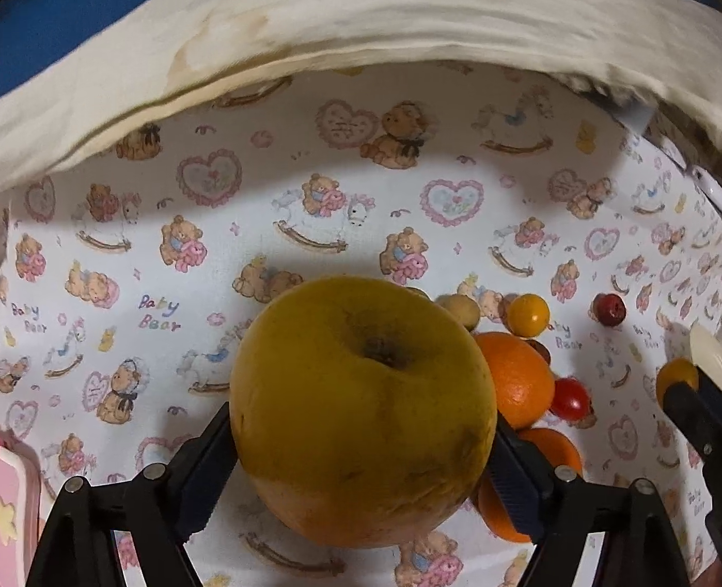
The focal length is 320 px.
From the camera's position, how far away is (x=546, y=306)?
6.77 inches

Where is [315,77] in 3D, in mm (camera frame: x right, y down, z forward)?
(-19, -95, 115)

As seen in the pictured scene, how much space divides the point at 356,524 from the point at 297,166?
14.9 centimetres

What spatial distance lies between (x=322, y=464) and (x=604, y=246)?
24.2 cm

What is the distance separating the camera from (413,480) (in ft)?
0.200

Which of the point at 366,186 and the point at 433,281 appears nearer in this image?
the point at 366,186

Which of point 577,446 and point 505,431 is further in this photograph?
point 577,446

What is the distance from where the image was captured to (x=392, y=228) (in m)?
0.176

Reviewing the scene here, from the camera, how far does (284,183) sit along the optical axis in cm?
15.2

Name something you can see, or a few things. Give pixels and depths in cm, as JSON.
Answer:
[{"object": "large yellow fruit", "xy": [363, 414], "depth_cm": 6.5}, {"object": "bear-print cloth", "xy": [151, 295], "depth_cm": 16.3}]

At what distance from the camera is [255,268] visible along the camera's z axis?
0.174 metres

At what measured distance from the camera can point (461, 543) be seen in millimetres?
99

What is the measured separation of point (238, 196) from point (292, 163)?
0.111 ft

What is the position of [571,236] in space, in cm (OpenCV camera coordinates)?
(14.6, -4.2, 18.3)

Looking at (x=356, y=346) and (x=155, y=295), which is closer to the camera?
(x=356, y=346)

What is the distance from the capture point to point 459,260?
0.626 ft

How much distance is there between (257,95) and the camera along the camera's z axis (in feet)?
0.386
